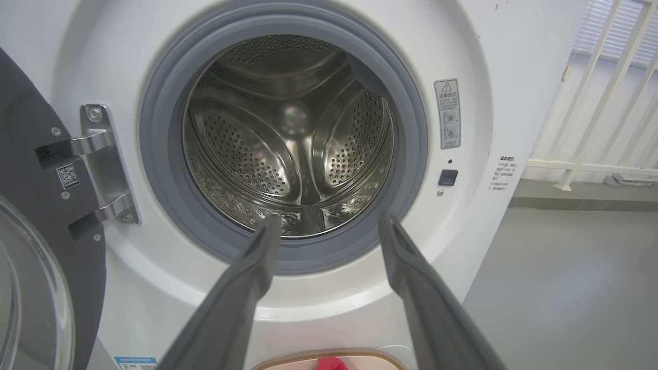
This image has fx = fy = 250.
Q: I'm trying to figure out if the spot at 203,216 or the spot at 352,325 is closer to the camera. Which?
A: spot at 203,216
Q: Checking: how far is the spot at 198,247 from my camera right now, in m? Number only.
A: 0.330
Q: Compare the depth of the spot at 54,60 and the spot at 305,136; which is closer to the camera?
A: spot at 54,60
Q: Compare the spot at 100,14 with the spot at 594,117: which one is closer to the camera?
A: spot at 100,14
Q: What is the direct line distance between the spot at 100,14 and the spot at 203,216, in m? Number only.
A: 0.235
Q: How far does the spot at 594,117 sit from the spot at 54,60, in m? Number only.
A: 1.990
